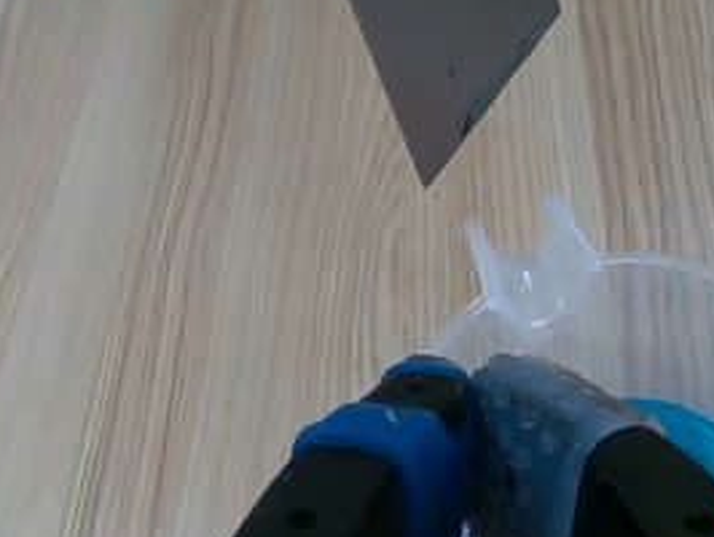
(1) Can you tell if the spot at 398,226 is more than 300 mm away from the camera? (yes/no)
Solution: Yes.
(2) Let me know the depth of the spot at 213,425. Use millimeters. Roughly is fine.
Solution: 380
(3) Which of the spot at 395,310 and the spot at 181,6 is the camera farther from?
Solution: spot at 181,6
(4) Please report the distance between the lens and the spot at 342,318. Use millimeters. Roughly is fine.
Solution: 396
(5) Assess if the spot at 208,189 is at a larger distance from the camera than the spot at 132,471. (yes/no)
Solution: Yes.
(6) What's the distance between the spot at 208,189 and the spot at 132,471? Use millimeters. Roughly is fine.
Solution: 145
